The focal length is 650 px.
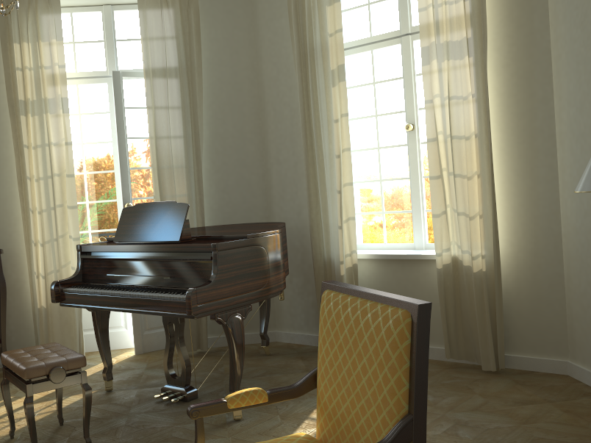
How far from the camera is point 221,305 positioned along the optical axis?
401 cm

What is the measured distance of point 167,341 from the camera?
186 inches

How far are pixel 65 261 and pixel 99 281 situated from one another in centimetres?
139

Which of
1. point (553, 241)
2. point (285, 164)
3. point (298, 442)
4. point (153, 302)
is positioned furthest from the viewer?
point (285, 164)

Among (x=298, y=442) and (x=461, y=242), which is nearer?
(x=298, y=442)

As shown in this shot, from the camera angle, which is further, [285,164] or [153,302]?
[285,164]

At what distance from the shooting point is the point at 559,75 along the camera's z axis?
4519 mm

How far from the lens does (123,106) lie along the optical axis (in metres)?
6.10

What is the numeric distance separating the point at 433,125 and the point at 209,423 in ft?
8.88

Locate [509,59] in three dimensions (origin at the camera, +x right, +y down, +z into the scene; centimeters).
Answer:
(155, -118, 478)

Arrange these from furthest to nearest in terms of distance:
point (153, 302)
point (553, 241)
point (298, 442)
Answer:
1. point (553, 241)
2. point (153, 302)
3. point (298, 442)

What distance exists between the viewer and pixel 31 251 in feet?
19.4

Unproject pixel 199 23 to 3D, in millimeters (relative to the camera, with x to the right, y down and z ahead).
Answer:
(-885, -1830, 5968)

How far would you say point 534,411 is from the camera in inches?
159

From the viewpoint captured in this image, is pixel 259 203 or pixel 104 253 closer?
pixel 104 253

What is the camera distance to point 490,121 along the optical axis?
193 inches

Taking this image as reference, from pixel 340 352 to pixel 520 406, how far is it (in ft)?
7.70

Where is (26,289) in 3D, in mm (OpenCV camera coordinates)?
(-2520, 633, 6022)

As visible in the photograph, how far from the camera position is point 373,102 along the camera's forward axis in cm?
585

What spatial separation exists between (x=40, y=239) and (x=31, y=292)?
508 mm

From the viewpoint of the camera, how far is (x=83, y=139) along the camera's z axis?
6.34 metres

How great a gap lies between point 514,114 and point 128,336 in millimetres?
4136

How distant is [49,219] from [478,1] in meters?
4.04
